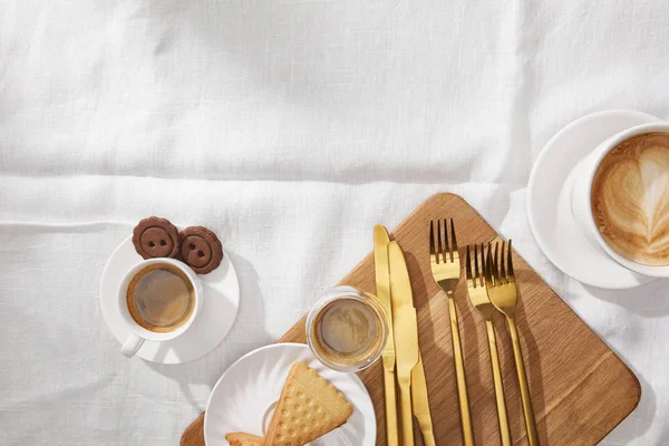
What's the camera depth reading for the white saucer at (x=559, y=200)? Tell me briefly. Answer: The white saucer at (x=559, y=200) appears at a camera distance of 79.6cm.
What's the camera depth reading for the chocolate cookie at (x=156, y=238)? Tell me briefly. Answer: The chocolate cookie at (x=156, y=238) appears at a camera distance of 80.7cm.
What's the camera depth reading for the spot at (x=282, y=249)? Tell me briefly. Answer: The spot at (x=282, y=249) appears at a camera distance of 83.4cm.
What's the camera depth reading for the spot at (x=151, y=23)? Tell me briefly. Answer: The spot at (x=151, y=23) appears at a camera distance of 84.5cm.
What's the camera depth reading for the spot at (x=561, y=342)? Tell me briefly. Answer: The spot at (x=561, y=342) appears at a camera distance of 80.4cm.
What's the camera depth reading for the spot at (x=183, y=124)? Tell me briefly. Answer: The spot at (x=183, y=124) appears at a camera distance of 84.4cm.
